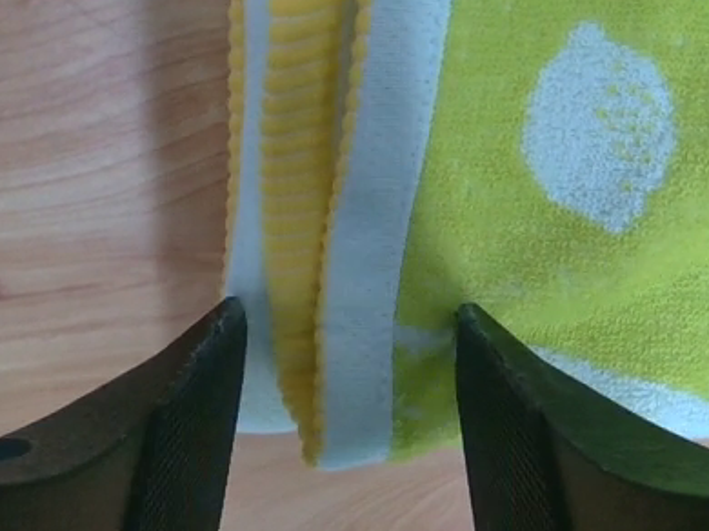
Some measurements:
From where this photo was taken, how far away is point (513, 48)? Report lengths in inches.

5.1 in.

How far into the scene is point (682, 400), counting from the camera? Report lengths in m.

0.162 m.

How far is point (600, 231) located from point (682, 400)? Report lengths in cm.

4.8 cm.

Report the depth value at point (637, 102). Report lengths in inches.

5.4 in.

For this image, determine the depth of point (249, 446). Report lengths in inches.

6.9 in.

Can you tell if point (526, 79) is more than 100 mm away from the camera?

Yes.

